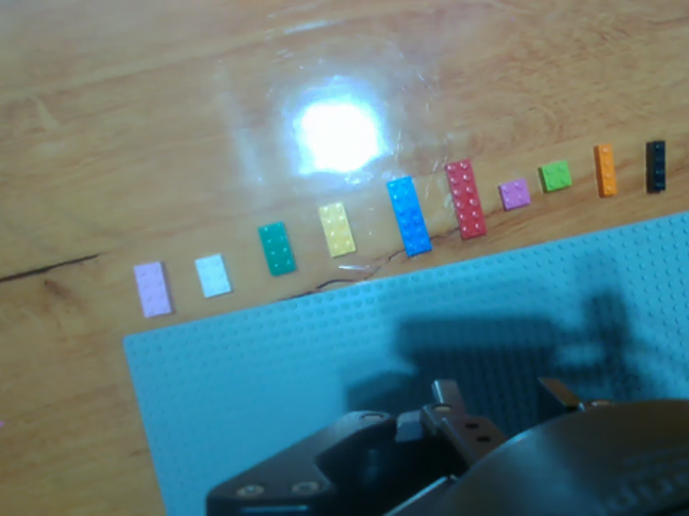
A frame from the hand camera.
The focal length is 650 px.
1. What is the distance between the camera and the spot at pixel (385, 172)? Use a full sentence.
Along the camera's viewing axis, the spot at pixel (385, 172) is 410 millimeters out.
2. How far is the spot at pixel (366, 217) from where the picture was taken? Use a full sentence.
The spot at pixel (366, 217) has a depth from the camera of 412 millimeters.
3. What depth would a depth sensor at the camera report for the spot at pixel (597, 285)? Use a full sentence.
Measured from the camera, the spot at pixel (597, 285) is 406 millimeters away.
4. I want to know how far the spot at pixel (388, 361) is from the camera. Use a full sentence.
From the lens, the spot at pixel (388, 361) is about 415 millimeters away.
